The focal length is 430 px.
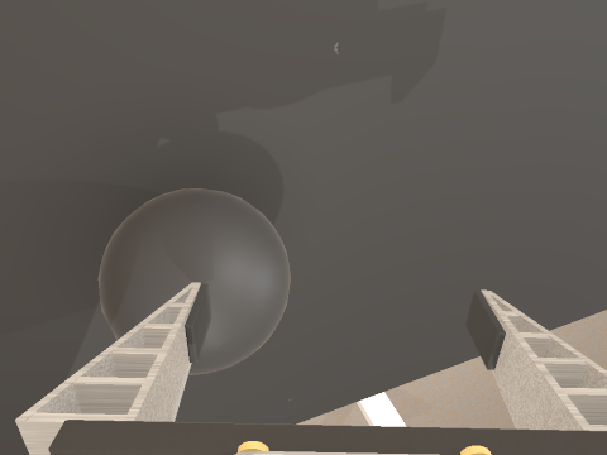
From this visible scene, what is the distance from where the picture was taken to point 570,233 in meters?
0.325

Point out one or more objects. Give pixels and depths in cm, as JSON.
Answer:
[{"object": "ball", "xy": [204, 254], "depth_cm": 12.8}]

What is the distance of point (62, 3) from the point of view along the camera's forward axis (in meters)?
0.124

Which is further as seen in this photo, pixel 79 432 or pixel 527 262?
pixel 527 262

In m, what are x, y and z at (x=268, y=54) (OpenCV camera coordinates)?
(-0.013, -0.063, 0.156)

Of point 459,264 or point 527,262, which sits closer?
point 459,264

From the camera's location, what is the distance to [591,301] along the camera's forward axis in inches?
16.66

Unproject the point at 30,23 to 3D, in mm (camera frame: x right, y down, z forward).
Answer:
(-78, -58, 124)

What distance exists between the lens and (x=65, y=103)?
0.139 meters

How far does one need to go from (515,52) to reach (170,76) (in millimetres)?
160

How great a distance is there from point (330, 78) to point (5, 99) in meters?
0.111

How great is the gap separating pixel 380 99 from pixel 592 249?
11.12 inches

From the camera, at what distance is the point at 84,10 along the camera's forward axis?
127mm

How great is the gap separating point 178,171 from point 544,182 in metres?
0.230

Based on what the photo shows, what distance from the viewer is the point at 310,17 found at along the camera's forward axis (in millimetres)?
154

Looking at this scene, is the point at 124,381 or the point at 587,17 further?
the point at 587,17

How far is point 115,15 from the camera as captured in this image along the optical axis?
0.131m

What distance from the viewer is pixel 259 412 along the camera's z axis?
0.947 ft
